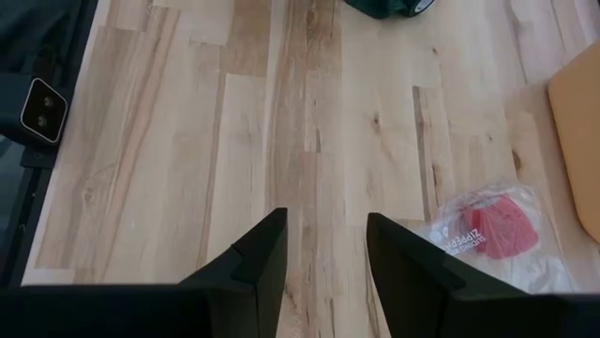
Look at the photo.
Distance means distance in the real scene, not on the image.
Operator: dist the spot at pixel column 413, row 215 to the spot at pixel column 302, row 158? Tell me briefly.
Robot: Around 13.5 cm, point to point.
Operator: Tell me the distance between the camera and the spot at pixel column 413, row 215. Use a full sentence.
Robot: The camera is 32.5 cm from the spot at pixel column 413, row 215.
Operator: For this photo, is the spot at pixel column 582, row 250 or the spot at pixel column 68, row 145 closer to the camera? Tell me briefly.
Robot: The spot at pixel column 68, row 145 sits closer.
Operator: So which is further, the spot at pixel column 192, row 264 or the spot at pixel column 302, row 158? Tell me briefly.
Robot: Probably the spot at pixel column 302, row 158.
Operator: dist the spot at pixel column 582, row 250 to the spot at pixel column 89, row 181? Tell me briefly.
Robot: That's roughly 53.8 cm.
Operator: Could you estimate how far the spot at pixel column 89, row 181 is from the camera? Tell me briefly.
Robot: Maybe 27.1 cm.
